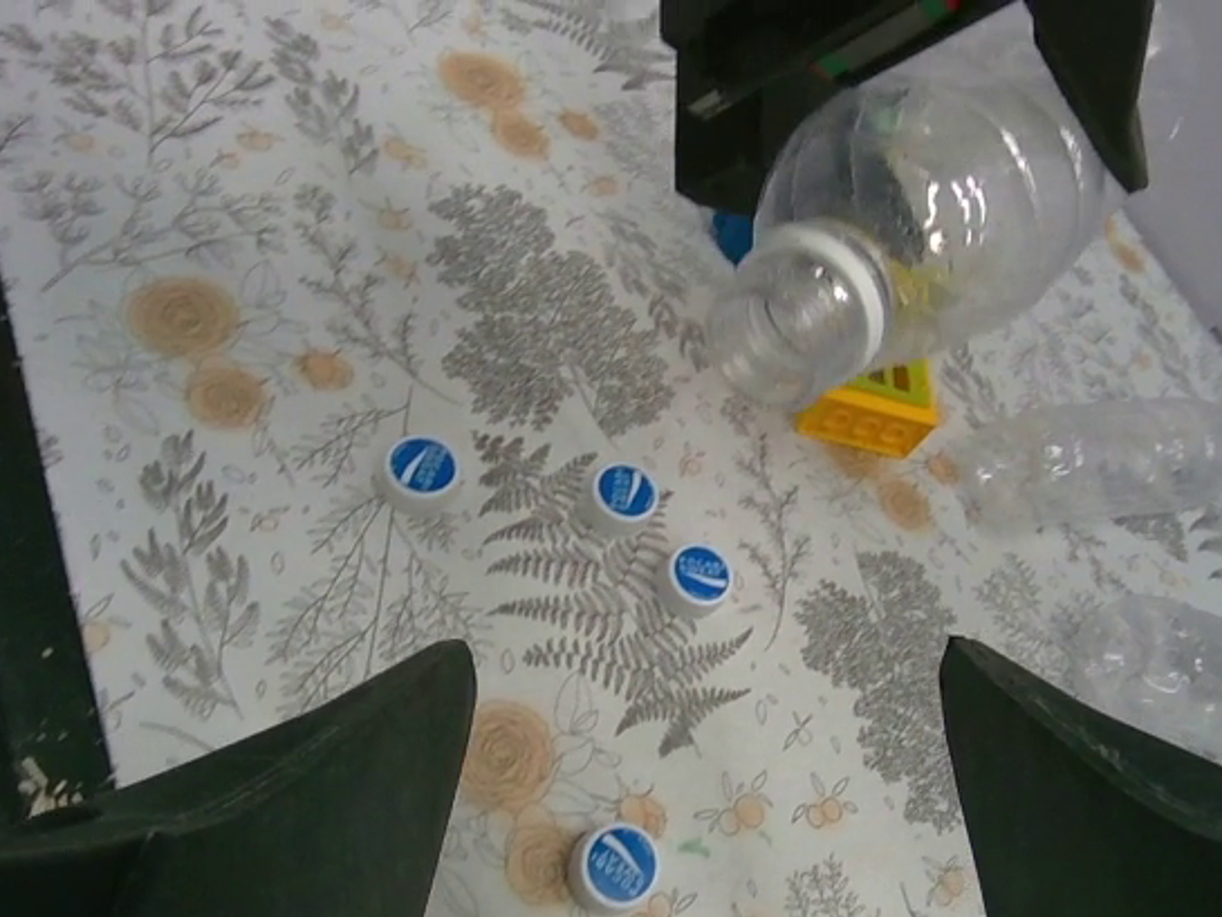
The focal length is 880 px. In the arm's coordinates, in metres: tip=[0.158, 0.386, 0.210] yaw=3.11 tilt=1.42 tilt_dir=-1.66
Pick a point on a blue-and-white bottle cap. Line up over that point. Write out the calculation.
Blue-and-white bottle cap: pixel (615, 857)
Spot straight below the gripper: (513, 866)
Error right in the image ≈ 0.032 m
Error up in the image ≈ 0.003 m
Image right, in the arm's axes = (cos(yaw), sin(yaw)) = (cos(3.11), sin(3.11)) = (-1.000, 0.032)
Image up, in the arm's axes = (-sin(yaw), cos(yaw)) = (-0.032, -1.000)
Move = error right · image right + error up · image up = 0.032 · (-1.000, 0.032) + 0.003 · (-0.032, -1.000) = (-0.032, -0.002) m
New position = tip + move = (0.158, 0.386) + (-0.032, -0.002) = (0.126, 0.384) m
Length of the move = √((-0.032)² + (-0.002)²) = 0.032 m
Lined up already (within 0.02 m)? 0.032 ≥ 0.02, so no
